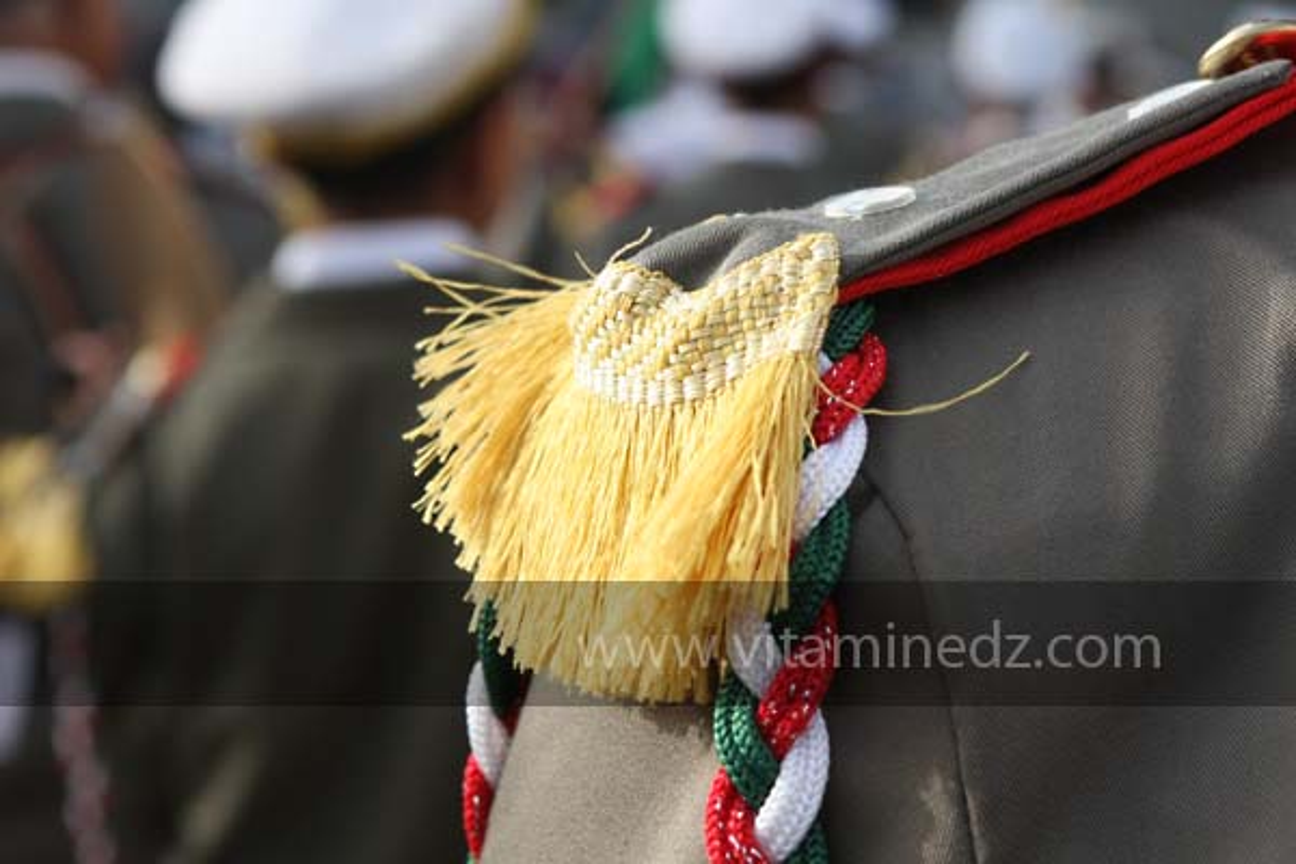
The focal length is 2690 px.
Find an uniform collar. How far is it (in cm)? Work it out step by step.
Pixel: (368, 253)
Endpoints: (271, 266), (476, 238)
Size in pixels = sqrt((476 - 271)**2 + (266 - 238)**2) = 207 px
True size ~ 11.4 cm
Depth = focal length * true size / size in pixels = 2690 * 11.4 / 207 = 148.1 cm
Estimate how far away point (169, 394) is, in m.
1.463
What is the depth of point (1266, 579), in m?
0.735
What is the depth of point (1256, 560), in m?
0.735
